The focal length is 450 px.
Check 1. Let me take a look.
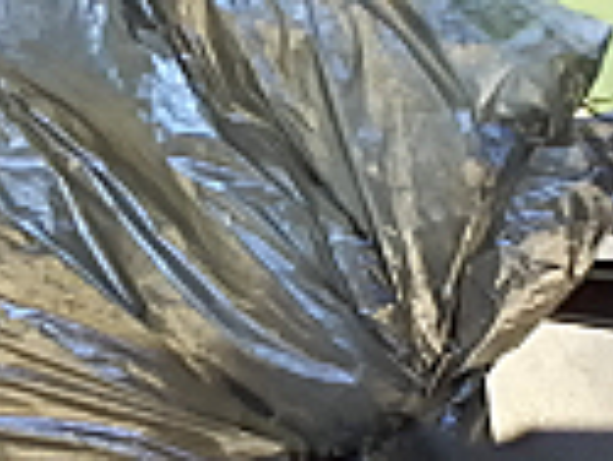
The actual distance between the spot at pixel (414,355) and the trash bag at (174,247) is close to 7.7 cm.
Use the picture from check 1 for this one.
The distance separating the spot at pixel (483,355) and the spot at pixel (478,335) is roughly 0.7 cm.
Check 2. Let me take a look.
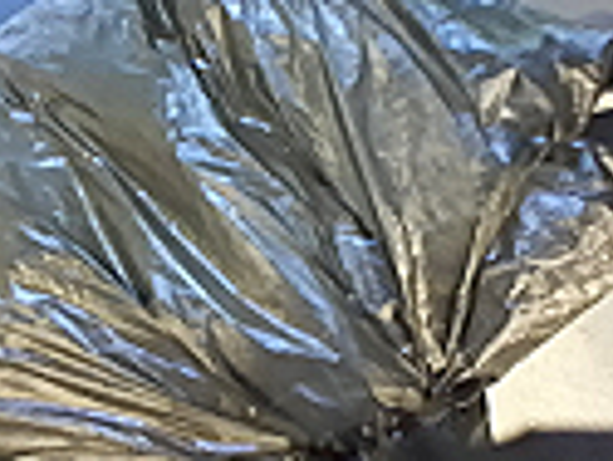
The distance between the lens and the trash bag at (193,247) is 12.5 cm.
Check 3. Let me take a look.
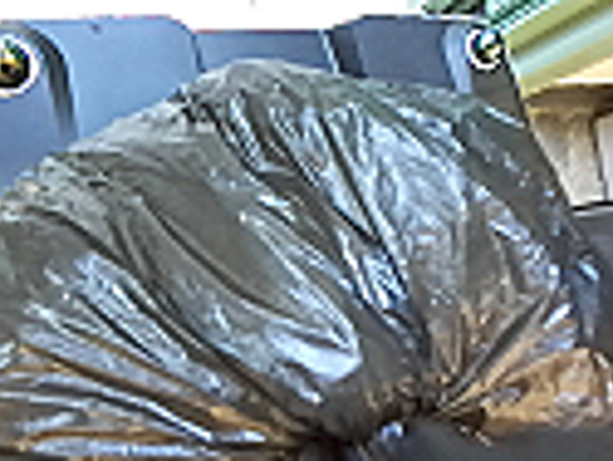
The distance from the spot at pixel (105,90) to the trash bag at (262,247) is 39.2 cm.
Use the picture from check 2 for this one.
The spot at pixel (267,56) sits 12.6 cm from the camera.
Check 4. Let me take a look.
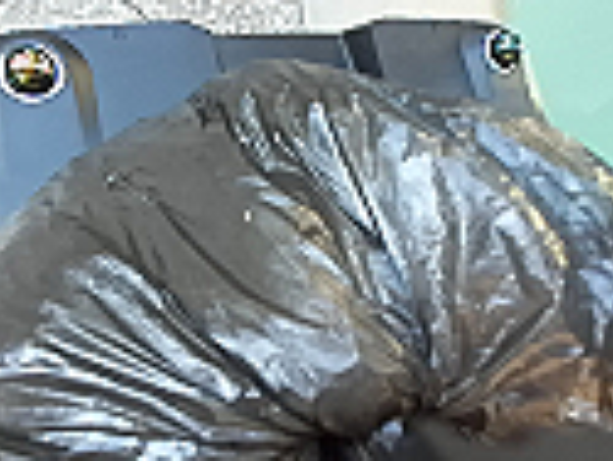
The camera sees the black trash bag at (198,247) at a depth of 12.8 cm.
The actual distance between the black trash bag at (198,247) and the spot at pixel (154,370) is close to 3.6 cm.
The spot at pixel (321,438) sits 11.6 cm from the camera.
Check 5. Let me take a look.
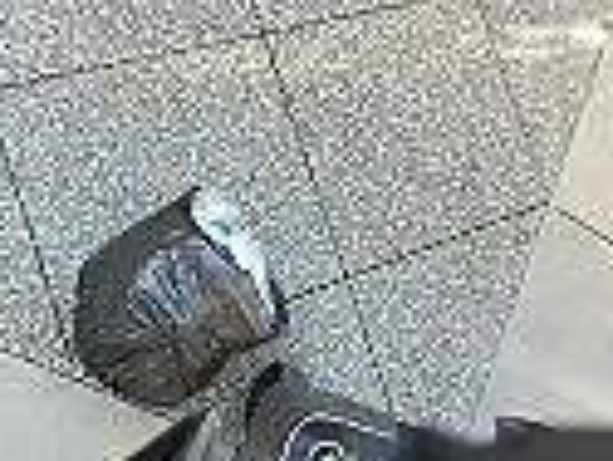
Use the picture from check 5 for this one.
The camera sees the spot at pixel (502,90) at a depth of 119.1 cm.
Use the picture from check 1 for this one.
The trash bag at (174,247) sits 13.0 cm from the camera.
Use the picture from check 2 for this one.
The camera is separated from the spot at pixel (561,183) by 13.1 cm.
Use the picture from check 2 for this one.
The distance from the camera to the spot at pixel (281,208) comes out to 12.5 cm.
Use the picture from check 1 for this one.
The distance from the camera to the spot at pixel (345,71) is 12.8 cm.
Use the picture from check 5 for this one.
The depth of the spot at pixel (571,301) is 114.5 cm.
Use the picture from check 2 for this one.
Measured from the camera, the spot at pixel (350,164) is 12.7 cm away.
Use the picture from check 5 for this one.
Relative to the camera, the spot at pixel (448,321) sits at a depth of 102.0 cm.
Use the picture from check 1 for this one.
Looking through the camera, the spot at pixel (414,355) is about 13.1 cm away.
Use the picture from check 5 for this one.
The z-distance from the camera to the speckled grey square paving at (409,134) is 107.6 cm.
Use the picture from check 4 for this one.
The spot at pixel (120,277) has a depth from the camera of 12.5 cm.
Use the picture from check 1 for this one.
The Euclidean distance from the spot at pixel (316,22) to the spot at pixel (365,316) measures 8.6 cm.
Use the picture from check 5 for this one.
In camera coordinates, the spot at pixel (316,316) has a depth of 91.9 cm.
